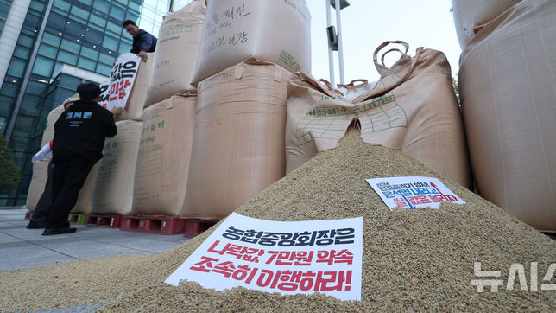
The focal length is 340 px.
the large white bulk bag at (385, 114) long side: 1.11 m
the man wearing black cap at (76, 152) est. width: 0.49 m
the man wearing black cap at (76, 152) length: 1.61 m
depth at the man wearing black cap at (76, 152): 3.51 m
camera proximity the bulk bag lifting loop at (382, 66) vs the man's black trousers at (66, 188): The bulk bag lifting loop
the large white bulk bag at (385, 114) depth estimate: 2.15 m
